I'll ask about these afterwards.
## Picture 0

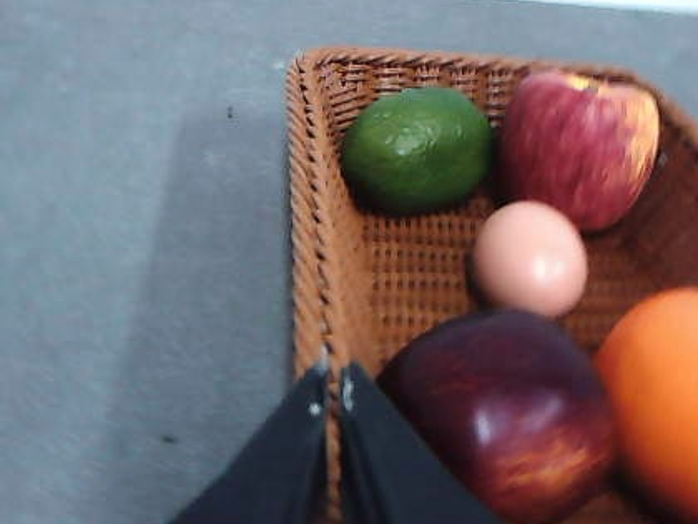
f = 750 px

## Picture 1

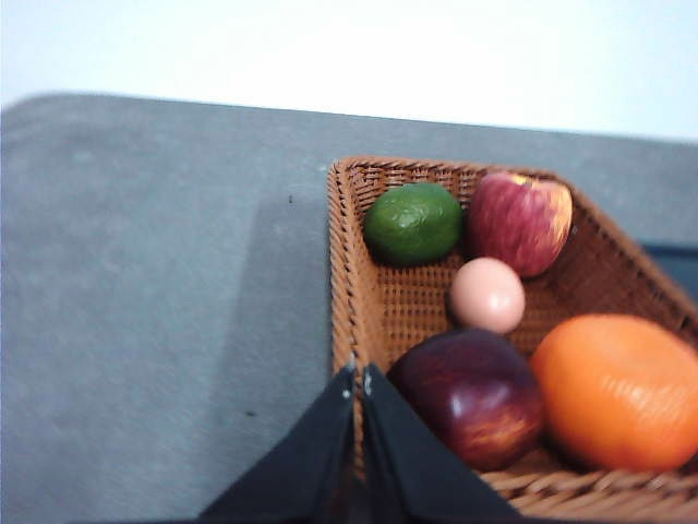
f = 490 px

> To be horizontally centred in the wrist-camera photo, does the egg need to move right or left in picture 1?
Left
